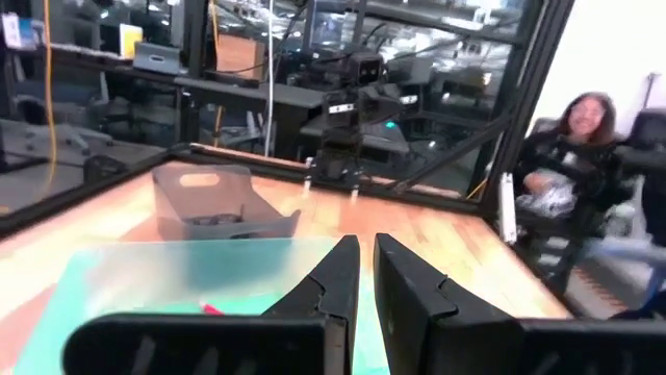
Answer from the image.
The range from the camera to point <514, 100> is 70.2cm.
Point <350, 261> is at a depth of 8.3cm.
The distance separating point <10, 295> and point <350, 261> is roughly 39.8cm.
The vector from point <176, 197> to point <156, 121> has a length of 302.0cm.
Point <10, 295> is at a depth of 31.7cm.
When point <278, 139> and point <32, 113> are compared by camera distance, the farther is point <32, 113>.
